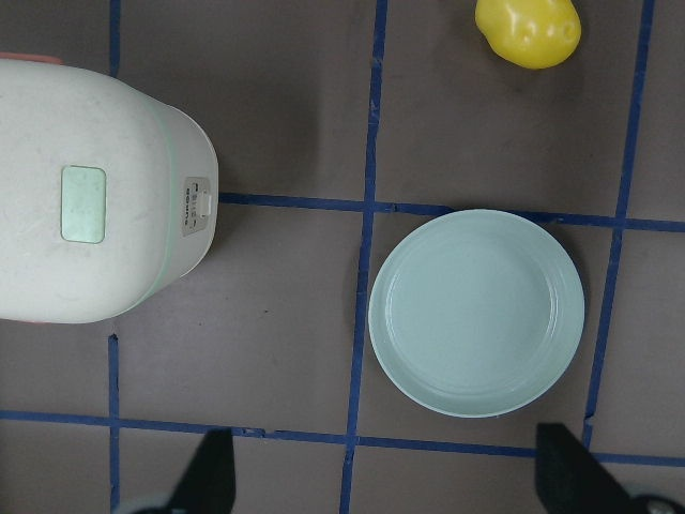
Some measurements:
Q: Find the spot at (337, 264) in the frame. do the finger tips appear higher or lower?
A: lower
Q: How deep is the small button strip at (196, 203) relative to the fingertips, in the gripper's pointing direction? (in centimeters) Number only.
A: 23.2
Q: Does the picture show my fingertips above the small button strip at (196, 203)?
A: no
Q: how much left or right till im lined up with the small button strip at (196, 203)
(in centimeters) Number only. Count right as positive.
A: -12.8
